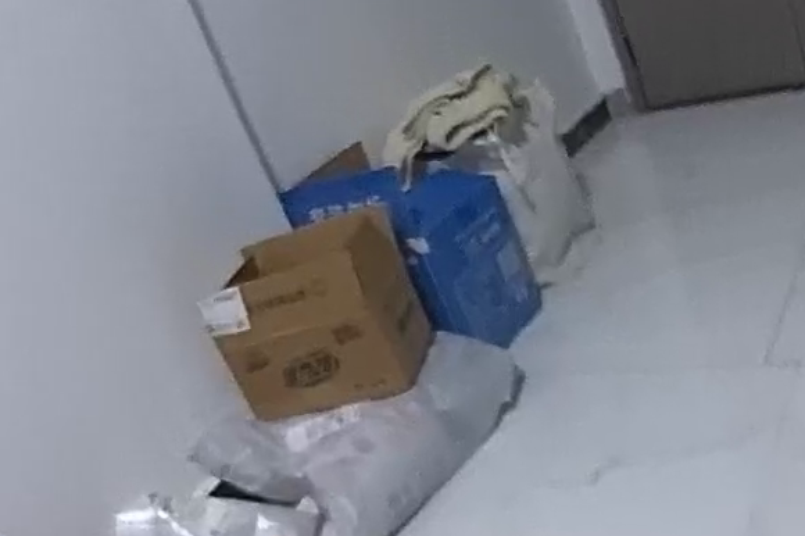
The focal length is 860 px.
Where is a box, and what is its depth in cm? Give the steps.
Position in the image: (317, 321)
Opposite edges: (222, 355), (412, 288)
Apparent size = √((412 − 222)² + (355 − 288)²) = 201 px
Real size ≈ 29.2 cm
Distance = focal length × real size / apparent size = 860 × 29.2 / 201 = 124.9 cm
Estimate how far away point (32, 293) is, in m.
1.028
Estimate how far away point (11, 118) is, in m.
0.989
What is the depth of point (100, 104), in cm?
111.0
